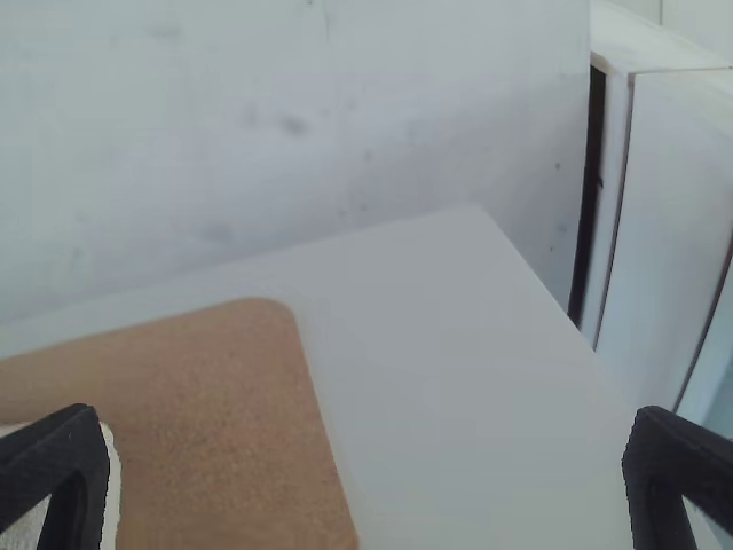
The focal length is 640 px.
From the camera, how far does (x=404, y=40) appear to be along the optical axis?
0.706 meters

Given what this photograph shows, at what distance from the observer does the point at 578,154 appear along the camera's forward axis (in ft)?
2.919

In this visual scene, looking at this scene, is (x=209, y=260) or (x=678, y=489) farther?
(x=209, y=260)

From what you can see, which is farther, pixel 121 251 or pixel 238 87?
pixel 121 251

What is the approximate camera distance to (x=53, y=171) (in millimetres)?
661

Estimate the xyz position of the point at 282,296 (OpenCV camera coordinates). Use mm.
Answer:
(-71, 5, 482)

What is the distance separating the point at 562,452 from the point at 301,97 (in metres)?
0.528

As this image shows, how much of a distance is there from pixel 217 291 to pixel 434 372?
0.640 feet

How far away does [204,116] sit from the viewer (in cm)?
68.9

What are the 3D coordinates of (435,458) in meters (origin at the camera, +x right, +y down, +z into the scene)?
(0.035, 0.098, 0.354)

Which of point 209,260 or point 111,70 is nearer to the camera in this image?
point 111,70

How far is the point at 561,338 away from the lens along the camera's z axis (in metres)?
0.416

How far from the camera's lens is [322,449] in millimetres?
363

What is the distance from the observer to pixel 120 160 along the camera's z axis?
0.688 m

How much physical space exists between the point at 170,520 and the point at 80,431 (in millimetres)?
275

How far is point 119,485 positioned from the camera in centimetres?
34.5

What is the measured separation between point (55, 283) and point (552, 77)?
0.736 meters
